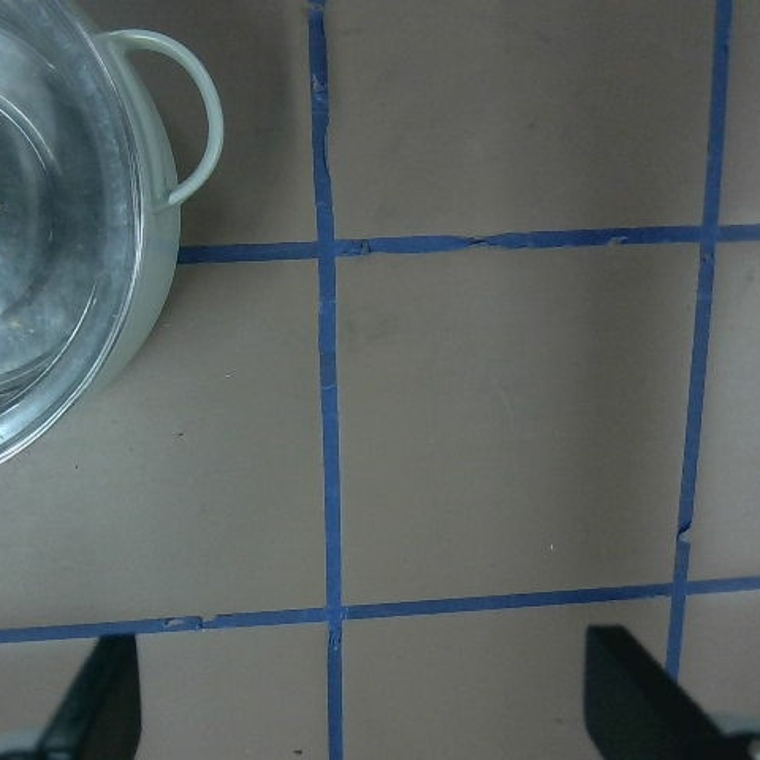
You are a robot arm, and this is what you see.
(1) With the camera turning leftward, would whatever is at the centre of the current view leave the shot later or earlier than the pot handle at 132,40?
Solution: earlier
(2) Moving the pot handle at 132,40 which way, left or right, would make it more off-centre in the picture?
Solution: left
